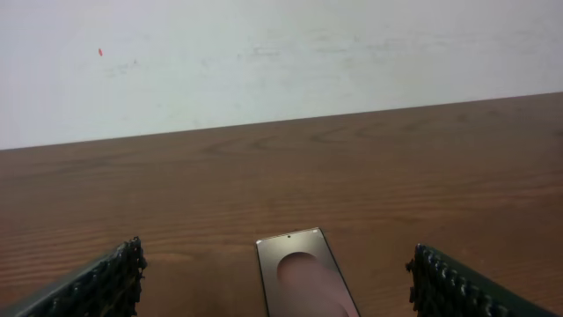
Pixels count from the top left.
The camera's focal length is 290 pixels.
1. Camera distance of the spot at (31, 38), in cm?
About 47.8 cm from the camera.
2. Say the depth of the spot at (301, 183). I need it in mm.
Roughly 422 mm from the viewpoint.
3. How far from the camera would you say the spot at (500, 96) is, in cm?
Around 71.9 cm.
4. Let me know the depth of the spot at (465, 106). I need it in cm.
Maybe 67.1 cm.
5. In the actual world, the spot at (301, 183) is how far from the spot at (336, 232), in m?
Best guess: 0.106 m.
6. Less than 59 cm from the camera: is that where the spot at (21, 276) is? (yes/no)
Yes
